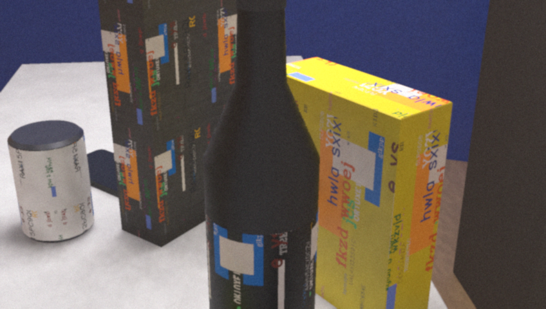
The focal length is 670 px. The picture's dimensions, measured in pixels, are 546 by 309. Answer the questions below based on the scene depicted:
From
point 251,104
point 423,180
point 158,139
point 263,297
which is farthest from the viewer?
point 158,139

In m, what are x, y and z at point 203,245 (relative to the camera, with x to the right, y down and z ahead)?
(-0.072, 0.093, 0.684)

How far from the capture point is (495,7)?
1.84 m

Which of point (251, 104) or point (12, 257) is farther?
point (12, 257)

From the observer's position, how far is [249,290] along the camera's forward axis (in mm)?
433

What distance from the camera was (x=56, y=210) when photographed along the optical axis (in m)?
0.67

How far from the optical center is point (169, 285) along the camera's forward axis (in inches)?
24.42

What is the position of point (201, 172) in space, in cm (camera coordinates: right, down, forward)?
(-7.5, 1.9, 70.1)

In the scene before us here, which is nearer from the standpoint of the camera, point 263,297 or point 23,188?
point 263,297

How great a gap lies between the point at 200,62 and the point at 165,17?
0.07m

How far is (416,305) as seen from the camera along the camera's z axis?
1.858 feet

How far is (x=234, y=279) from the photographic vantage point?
0.43 meters

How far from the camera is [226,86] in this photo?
0.70 meters

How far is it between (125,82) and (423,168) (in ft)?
0.95

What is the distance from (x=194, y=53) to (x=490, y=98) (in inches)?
56.31

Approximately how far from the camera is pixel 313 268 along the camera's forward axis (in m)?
0.45

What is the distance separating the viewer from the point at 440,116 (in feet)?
1.63

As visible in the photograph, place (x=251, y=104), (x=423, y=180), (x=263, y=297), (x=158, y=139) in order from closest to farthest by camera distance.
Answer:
(x=251, y=104) → (x=263, y=297) → (x=423, y=180) → (x=158, y=139)

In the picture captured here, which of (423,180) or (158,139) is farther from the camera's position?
(158,139)

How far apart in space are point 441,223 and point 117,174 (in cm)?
205.1

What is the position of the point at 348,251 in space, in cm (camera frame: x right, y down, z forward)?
(6.2, 8.1, 55.6)

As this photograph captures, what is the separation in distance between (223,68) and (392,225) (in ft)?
0.89

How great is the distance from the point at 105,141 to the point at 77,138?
0.27 metres
